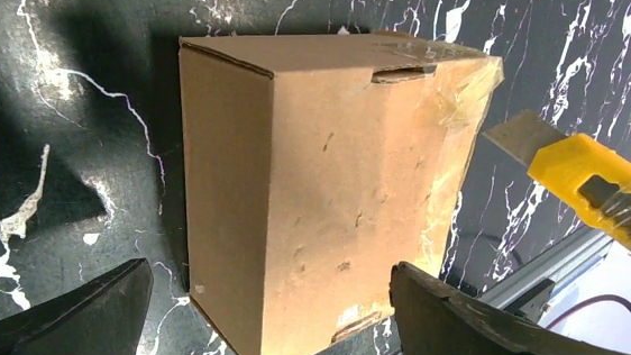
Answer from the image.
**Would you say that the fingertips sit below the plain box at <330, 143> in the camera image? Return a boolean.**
True.

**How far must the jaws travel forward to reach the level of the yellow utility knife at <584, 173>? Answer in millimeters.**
23 mm.

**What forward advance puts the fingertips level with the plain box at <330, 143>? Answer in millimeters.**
18 mm.

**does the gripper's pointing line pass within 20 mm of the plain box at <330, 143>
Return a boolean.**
False

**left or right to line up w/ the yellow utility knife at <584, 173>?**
Right.

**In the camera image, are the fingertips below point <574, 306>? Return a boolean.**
False.

